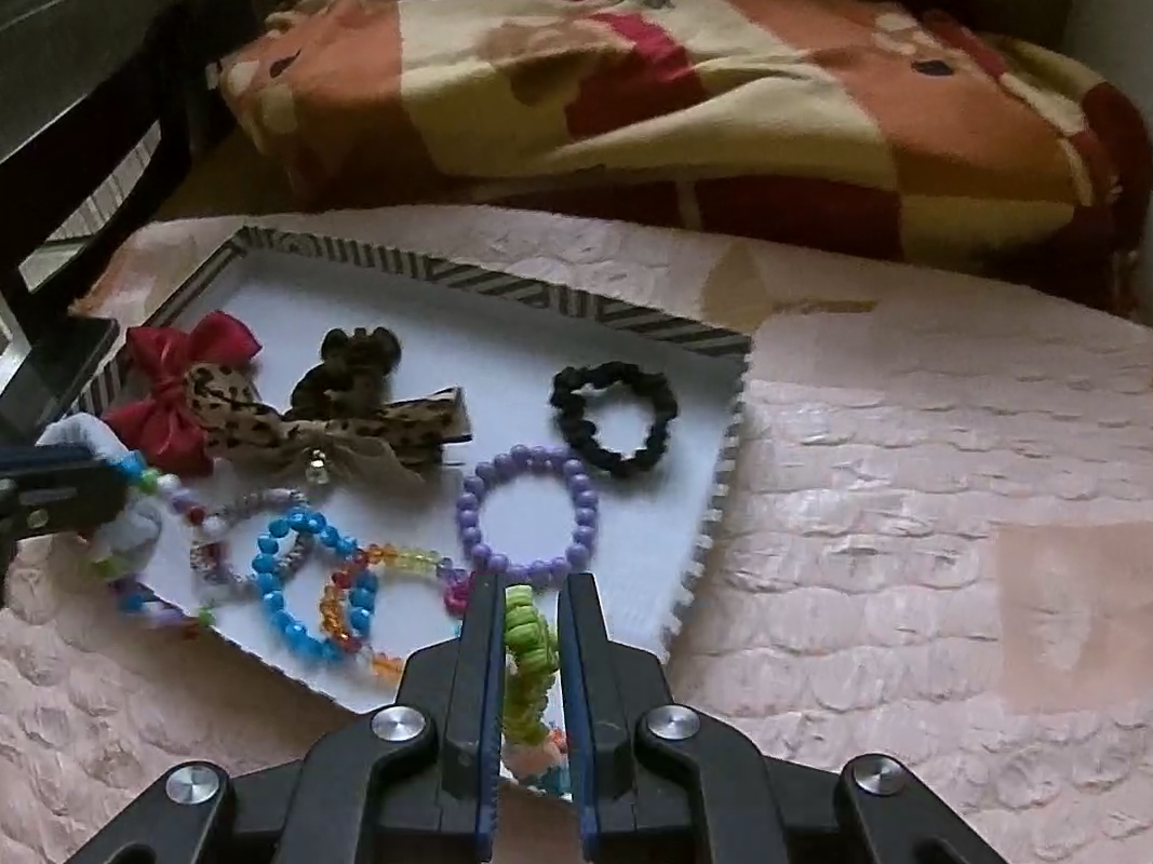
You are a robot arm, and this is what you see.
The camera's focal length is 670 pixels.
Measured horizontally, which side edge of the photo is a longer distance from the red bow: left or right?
right
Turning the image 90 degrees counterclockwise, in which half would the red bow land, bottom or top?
bottom
